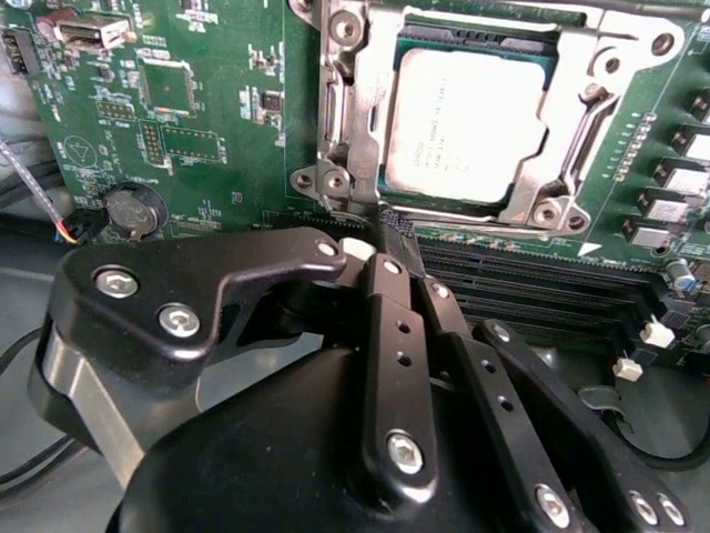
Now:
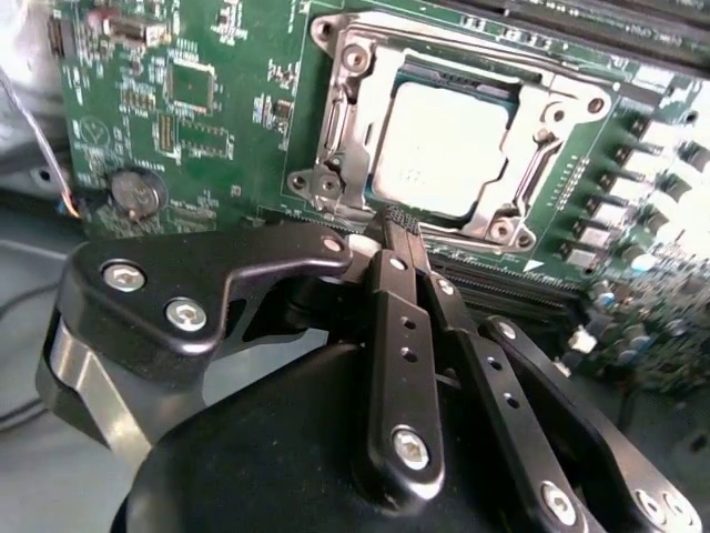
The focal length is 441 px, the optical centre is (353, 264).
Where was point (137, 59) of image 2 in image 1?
[105, 64]
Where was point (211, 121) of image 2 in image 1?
[196, 124]
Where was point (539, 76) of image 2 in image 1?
[583, 16]
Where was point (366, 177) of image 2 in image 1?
[377, 168]
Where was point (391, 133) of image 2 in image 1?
[400, 114]
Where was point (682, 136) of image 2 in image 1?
out of view
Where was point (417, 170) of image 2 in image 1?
[437, 154]
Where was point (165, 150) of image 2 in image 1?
[155, 161]
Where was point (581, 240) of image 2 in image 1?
[650, 215]
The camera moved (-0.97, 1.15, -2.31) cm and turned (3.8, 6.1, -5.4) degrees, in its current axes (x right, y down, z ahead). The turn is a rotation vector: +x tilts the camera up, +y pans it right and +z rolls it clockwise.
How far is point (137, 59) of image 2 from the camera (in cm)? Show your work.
In image 1: (105, 64)
Lens distortion: small
With the camera's turn undone = (105, 64) rotated by (-3.8, -6.1, 5.4) degrees = (68, 61)
Parallax in x = 68 - 137 = -69 px
Pixels from centre = 68 - 353 = -285 px
Depth = (focal length * move right - pixels from centre * move ahead) / parallax = (441 * (-0.97) - (-285) * (-2.31)) / (-69) = (-427.77 - 658.35) / (-69) = -1086.12 / (-69) = 15.7 cm
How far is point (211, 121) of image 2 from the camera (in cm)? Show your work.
In image 1: (196, 124)
Lens distortion: small
With the camera's turn undone = (196, 124) rotated by (-3.8, -6.1, 5.4) degrees = (158, 134)
Parallax in x = 158 - 211 = -53 px
Pixels from centre = 158 - 353 = -195 px
Depth = (focal length * move right - pixels from centre * move ahead) / parallax = (441 * (-0.97) - (-195) * (-2.31)) / (-53) = (-427.77 - 450.45) / (-53) = -878.22 / (-53) = 16.6 cm
